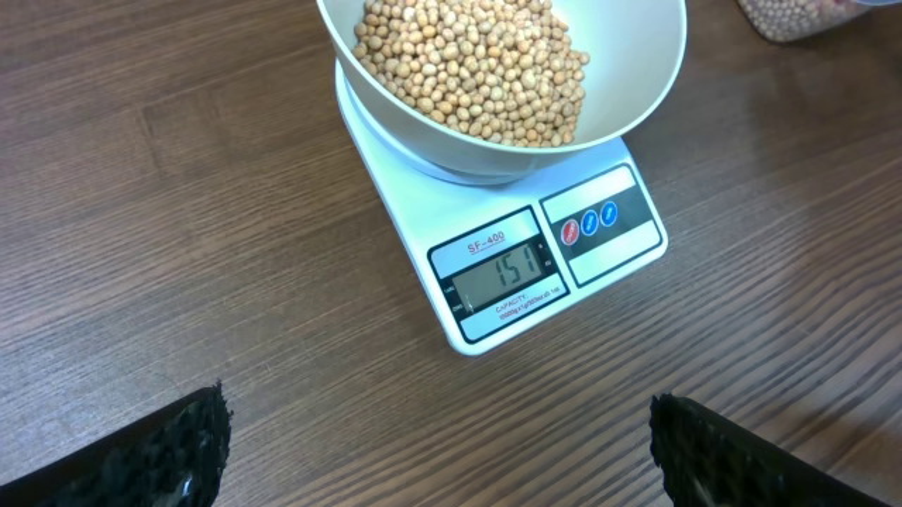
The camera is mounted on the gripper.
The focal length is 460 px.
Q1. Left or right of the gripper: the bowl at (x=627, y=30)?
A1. right

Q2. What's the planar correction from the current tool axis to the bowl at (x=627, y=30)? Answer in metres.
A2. 0.092 m to the right; 0.073 m up

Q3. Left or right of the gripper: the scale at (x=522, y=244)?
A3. right

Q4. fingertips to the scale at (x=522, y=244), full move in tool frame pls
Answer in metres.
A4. 0.040 m to the right; 0.035 m down; 0.161 m forward

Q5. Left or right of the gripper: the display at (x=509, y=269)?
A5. right

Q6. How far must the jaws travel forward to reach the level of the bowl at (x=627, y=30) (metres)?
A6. 0.193 m

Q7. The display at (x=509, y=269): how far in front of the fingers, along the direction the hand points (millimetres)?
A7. 152 mm

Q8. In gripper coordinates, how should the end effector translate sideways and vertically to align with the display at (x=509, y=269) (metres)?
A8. 0.032 m to the right; 0.046 m down

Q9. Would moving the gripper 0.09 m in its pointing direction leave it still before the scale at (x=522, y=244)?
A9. yes

